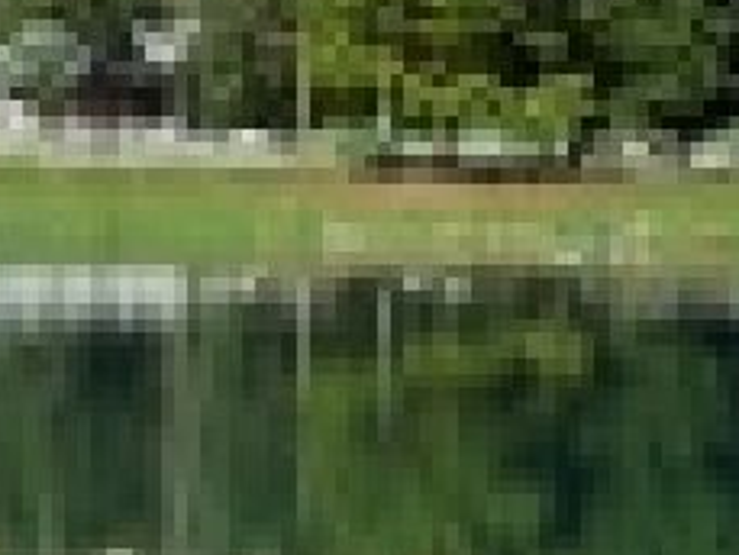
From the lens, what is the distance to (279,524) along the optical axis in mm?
50509

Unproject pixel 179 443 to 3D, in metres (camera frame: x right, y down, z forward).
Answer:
(-1.67, 1.46, 59.02)

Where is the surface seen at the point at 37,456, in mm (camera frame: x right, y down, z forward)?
(-2839, 1532, 57531)

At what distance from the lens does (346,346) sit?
73.9m

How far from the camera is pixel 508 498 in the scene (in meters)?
53.1

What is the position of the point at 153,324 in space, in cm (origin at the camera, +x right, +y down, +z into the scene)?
(-255, 55, 7939)

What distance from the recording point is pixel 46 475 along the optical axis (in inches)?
2179

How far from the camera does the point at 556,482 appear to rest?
5484 centimetres

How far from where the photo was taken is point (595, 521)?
51.0 m

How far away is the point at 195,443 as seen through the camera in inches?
2327

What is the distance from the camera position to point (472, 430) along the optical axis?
6053cm

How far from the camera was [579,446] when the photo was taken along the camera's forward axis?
58648 millimetres
